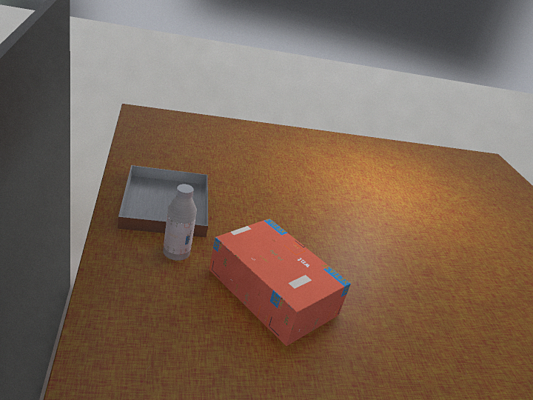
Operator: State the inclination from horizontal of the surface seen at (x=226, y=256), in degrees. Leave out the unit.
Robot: 90
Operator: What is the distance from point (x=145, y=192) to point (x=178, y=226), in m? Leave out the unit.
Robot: 0.25
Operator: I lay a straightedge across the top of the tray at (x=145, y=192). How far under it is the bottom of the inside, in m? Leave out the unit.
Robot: 0.03
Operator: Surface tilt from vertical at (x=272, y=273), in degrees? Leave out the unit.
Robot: 90
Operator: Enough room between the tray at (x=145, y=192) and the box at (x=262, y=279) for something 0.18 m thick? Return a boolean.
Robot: false
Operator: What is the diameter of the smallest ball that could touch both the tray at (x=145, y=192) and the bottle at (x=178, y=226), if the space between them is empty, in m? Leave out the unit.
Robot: 0.03
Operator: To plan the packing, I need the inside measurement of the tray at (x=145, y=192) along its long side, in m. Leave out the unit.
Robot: 0.21
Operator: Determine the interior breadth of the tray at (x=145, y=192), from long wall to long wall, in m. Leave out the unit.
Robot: 0.18
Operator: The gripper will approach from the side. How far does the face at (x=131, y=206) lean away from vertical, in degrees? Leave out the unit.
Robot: 90
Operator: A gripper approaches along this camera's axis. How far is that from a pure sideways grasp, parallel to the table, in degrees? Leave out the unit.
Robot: 31
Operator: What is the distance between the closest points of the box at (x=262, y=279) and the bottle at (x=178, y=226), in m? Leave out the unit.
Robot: 0.05
